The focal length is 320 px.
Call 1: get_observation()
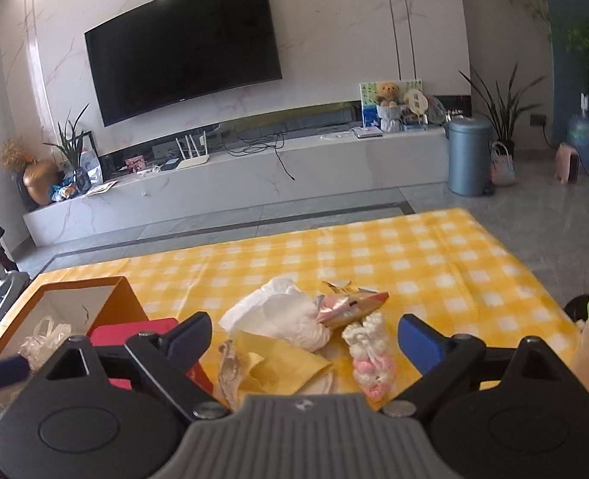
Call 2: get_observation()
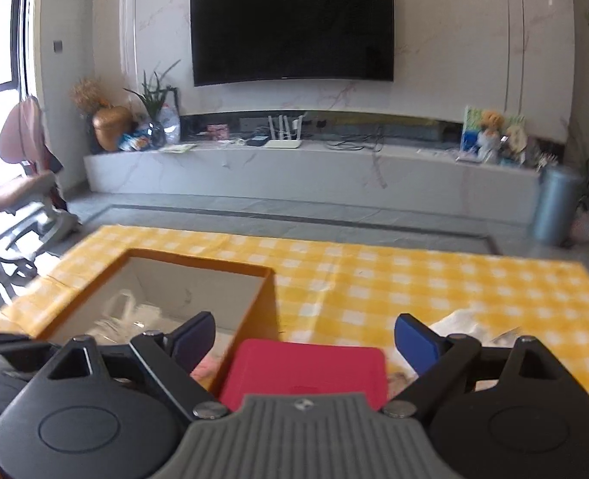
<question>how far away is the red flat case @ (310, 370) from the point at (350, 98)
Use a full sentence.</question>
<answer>The real-world distance between the point at (350, 98) and the red flat case @ (310, 370) is approximately 5.6 ft.</answer>
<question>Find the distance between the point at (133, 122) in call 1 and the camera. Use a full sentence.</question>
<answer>The point at (133, 122) in call 1 is at a depth of 5.9 ft.</answer>
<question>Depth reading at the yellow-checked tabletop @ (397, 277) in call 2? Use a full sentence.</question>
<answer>The distance from the camera to the yellow-checked tabletop @ (397, 277) in call 2 is 1.6 ft.</answer>
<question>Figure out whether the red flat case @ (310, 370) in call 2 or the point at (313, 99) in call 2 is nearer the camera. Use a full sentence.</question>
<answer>Depth-wise, of the point at (313, 99) in call 2 and the red flat case @ (310, 370) in call 2, the nearer is the red flat case @ (310, 370) in call 2.</answer>
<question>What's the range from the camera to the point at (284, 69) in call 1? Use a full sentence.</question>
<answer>The point at (284, 69) in call 1 has a depth from the camera of 5.4 ft.</answer>
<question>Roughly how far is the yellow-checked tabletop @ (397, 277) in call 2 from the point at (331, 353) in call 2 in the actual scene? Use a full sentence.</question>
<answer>Going straight from the yellow-checked tabletop @ (397, 277) in call 2 to the point at (331, 353) in call 2 covers 1.0 ft.</answer>
